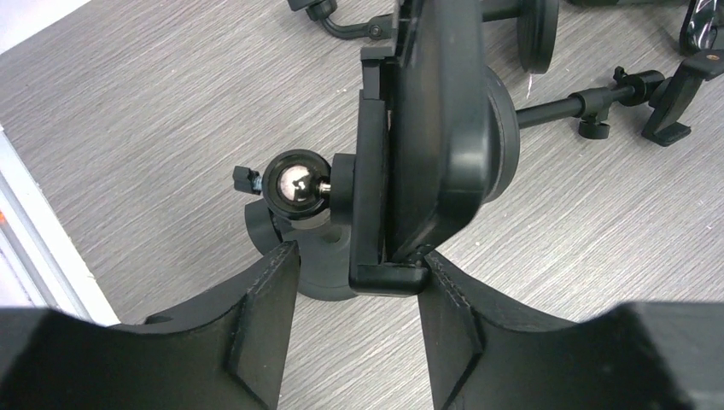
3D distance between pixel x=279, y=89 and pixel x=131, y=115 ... 5.6 in
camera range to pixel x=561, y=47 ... 14.1 in
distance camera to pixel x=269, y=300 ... 4.0 in
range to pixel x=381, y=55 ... 5.3 in
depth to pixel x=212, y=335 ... 2.5 in
